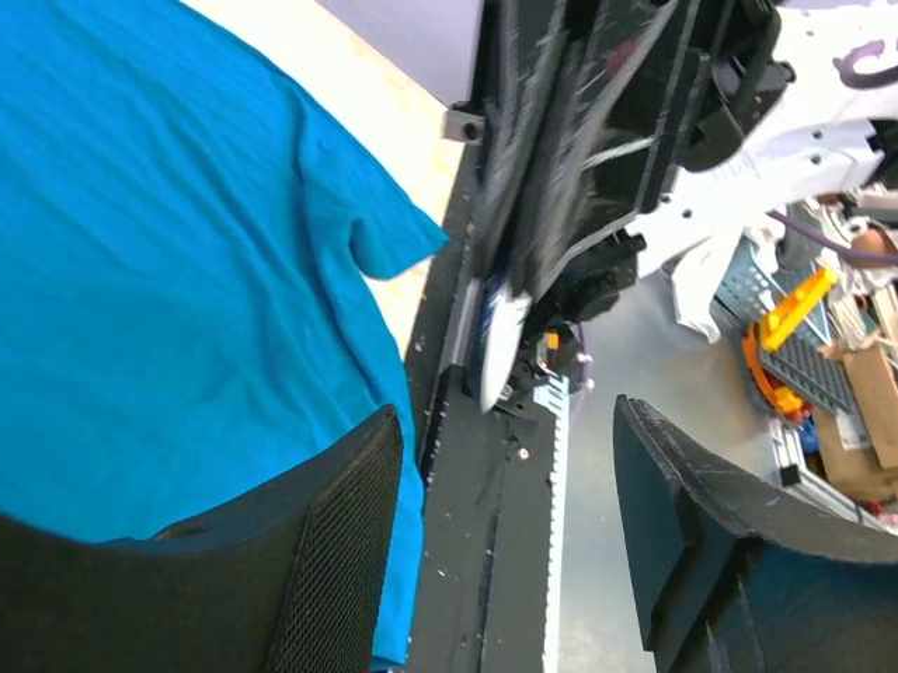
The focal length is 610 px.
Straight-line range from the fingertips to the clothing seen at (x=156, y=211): 33.8 cm.
